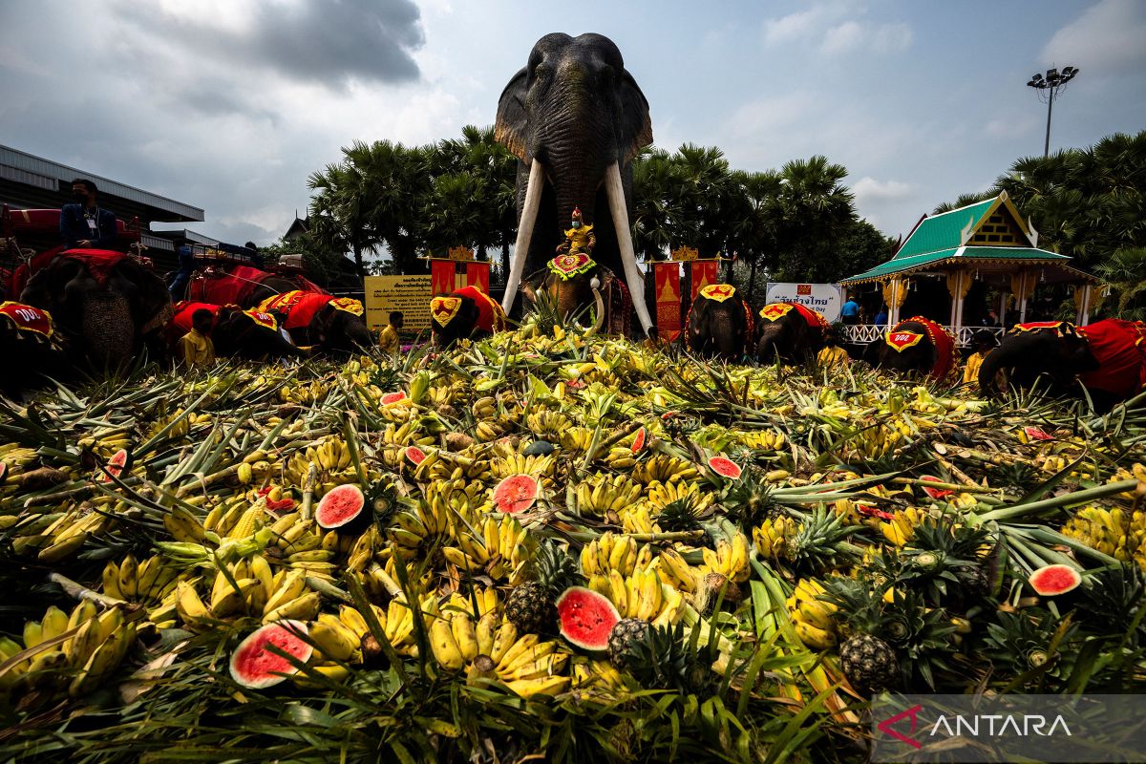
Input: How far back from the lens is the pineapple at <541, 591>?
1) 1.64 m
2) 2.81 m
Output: 1
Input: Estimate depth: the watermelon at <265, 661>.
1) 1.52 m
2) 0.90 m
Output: 1
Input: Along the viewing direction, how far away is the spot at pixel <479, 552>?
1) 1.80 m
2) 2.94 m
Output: 1
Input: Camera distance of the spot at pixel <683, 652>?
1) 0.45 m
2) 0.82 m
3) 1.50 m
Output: 3
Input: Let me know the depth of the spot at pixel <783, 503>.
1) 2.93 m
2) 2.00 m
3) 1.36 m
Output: 2
